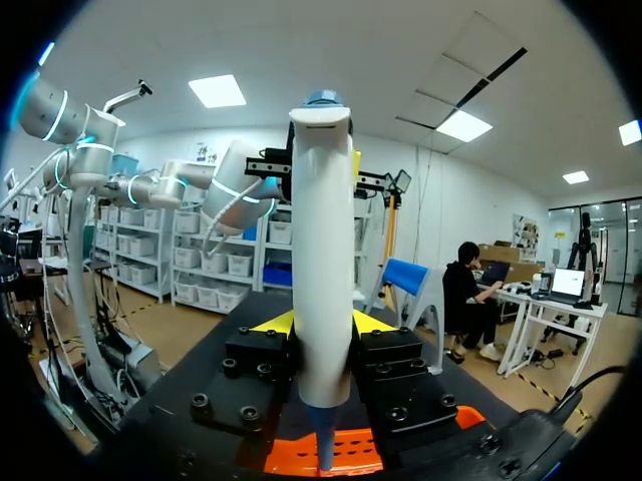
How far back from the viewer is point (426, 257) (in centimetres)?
283.1

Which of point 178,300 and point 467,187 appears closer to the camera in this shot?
point 178,300

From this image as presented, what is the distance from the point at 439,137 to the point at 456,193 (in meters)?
0.977

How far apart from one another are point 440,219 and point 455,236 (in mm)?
400

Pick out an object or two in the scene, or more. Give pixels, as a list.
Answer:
- pipette [323, 272]
- bin [292, 456]

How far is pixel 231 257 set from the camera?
2.202 meters

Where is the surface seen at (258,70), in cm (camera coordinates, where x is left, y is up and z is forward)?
(67.5, 164.9, 158.6)

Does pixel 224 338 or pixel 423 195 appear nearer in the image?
pixel 224 338

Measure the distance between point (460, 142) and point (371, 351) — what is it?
3.399 meters

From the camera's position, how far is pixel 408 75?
1469 mm

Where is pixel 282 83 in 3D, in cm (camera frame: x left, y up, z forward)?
(46.0, 161.6, 182.5)

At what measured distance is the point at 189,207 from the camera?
7.915ft

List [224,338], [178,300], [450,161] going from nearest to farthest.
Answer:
[224,338] < [178,300] < [450,161]

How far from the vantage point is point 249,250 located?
8.244ft

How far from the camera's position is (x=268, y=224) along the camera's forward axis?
227.8 centimetres

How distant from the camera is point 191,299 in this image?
2085 millimetres

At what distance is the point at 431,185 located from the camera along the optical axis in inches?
113.58

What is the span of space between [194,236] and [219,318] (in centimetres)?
99.2
